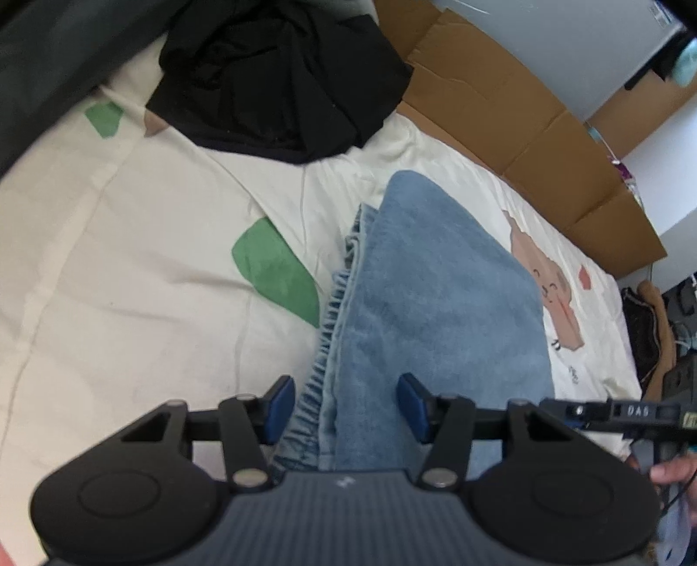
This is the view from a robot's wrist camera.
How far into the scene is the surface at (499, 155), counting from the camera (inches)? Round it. ~20 inches
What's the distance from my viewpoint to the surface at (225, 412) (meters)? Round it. ~0.09 meters
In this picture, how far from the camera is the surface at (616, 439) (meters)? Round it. ~0.30 meters
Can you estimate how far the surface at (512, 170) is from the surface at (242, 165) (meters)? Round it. ~0.51 meters
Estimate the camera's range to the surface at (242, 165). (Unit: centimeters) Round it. ~21 centimeters
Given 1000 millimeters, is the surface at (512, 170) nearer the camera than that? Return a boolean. true
